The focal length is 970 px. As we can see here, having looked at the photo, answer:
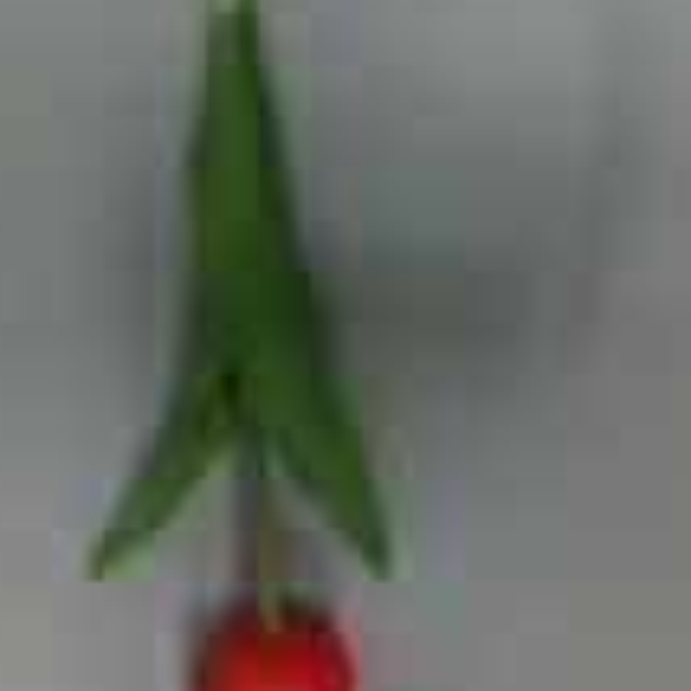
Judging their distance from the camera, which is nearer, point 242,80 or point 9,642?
point 242,80

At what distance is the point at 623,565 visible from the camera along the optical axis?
0.715 ft

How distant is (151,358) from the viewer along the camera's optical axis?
204 millimetres

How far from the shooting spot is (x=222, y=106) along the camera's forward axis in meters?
0.179

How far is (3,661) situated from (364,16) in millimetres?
161

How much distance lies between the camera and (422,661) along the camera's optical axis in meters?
0.225

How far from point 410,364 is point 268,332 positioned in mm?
35

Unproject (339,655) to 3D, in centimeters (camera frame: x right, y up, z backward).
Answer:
(-0.1, -6.7, -20.9)

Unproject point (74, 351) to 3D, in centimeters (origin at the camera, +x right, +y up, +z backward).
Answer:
(-5.6, -0.1, -20.3)

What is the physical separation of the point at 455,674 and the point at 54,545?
0.314 feet

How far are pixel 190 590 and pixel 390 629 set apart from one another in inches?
1.83

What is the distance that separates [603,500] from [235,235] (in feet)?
0.326

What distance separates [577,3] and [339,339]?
0.079m

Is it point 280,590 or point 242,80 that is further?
point 280,590

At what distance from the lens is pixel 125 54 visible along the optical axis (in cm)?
18.5

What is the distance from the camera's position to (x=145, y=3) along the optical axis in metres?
0.183

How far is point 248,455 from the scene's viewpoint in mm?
205

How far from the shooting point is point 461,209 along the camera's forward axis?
19.6 centimetres

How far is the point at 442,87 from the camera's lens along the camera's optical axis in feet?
0.619

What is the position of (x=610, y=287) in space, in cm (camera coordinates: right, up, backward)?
(5.4, 1.2, -20.1)

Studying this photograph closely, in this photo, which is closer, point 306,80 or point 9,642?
point 306,80
